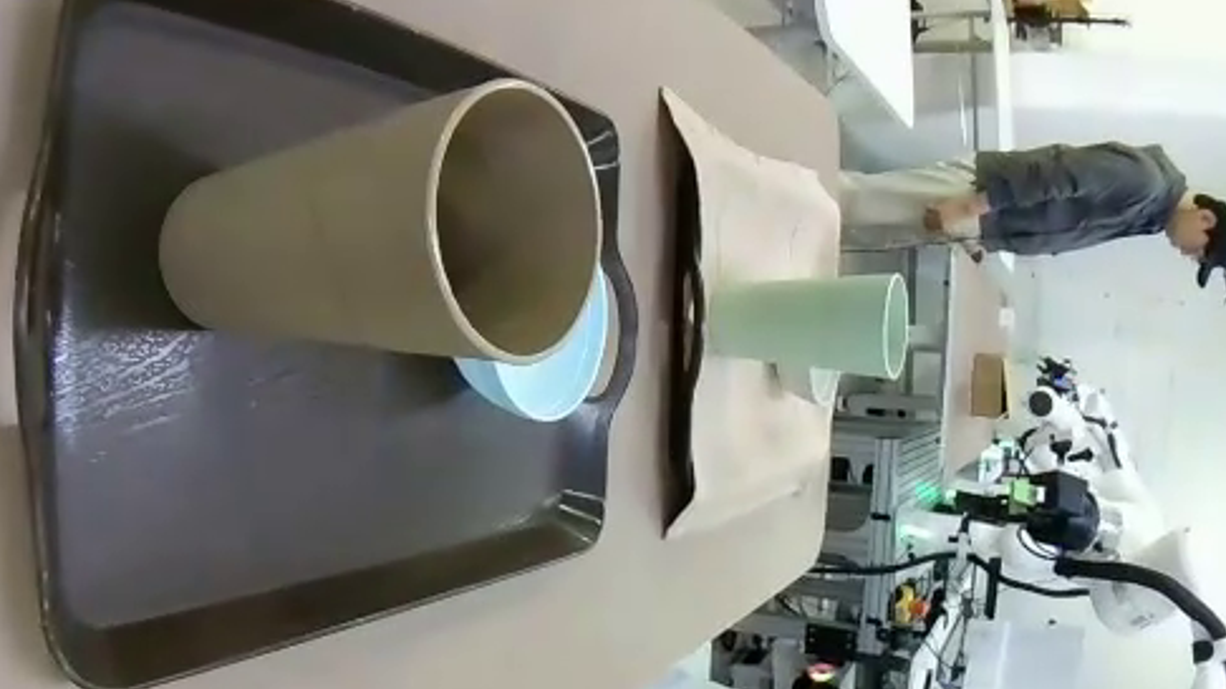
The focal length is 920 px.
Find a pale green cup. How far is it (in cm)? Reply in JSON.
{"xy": [846, 324], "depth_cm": 70.4}
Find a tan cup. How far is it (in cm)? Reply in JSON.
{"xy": [291, 251], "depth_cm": 27.1}
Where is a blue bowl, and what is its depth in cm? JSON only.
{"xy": [543, 389], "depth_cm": 47.9}
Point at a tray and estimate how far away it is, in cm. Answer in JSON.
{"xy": [245, 495], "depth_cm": 38.4}
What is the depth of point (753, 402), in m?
0.872
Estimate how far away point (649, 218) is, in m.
0.679
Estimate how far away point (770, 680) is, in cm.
334.9
